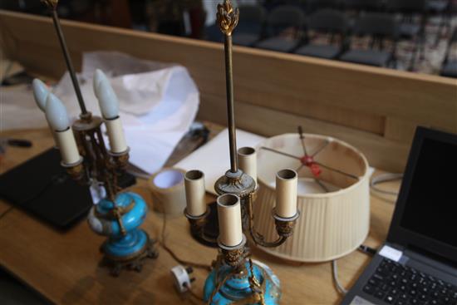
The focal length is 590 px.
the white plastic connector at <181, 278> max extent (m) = 0.05
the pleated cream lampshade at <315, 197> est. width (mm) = 243
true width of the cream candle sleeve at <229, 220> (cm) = 3
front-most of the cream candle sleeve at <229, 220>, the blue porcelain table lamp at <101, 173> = cream candle sleeve
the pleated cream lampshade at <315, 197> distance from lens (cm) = 104
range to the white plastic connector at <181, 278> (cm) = 110
